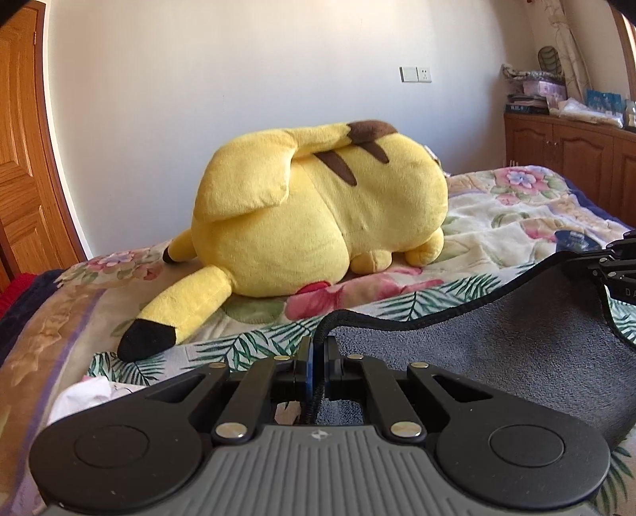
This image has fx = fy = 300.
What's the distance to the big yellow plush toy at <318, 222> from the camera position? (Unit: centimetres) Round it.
The big yellow plush toy at <318, 222> sits about 37 centimetres away.

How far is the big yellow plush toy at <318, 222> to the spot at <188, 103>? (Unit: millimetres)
The distance is about 1199 millimetres.

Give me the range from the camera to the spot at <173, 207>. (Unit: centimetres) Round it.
About 132 centimetres.

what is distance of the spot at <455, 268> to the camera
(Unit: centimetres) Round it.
I'd estimate 41 centimetres.

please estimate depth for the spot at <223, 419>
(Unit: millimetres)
Roughly 62 millimetres from the viewpoint.

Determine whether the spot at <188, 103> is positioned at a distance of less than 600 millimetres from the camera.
nope

